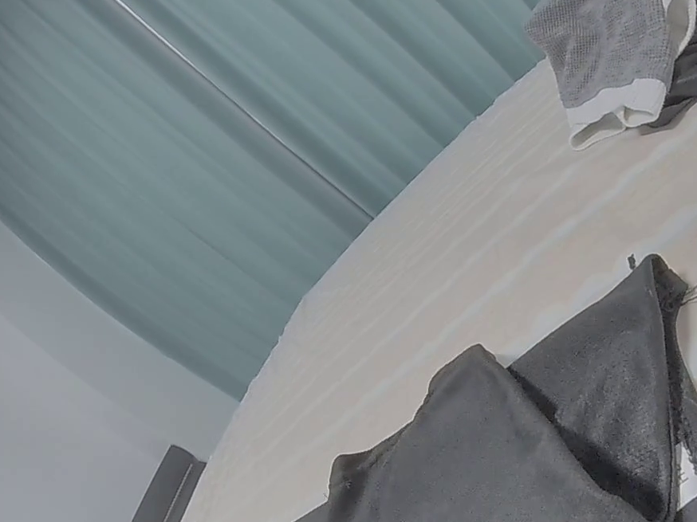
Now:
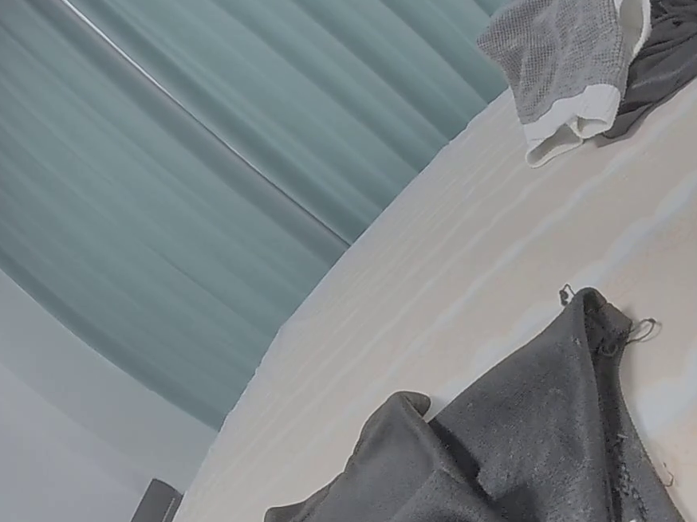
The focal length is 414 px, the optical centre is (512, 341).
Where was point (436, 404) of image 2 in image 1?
[505, 358]
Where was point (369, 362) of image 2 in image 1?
[419, 327]
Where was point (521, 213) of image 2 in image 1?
[568, 192]
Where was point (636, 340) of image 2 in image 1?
[691, 301]
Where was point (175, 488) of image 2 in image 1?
[194, 455]
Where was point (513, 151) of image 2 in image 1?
[551, 132]
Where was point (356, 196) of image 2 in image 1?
[379, 168]
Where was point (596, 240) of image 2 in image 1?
[647, 221]
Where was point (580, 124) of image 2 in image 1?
[626, 114]
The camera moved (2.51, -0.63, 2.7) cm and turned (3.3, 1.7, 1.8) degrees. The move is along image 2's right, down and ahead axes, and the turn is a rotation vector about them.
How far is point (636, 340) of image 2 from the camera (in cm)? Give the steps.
In image 1: (691, 301)
Lens distortion: too large to triangulate
Estimated depth ≈ 13.6 cm
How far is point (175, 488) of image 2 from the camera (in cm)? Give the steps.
In image 1: (194, 455)
Lens distortion: too large to triangulate
Estimated depth ≈ 192.8 cm
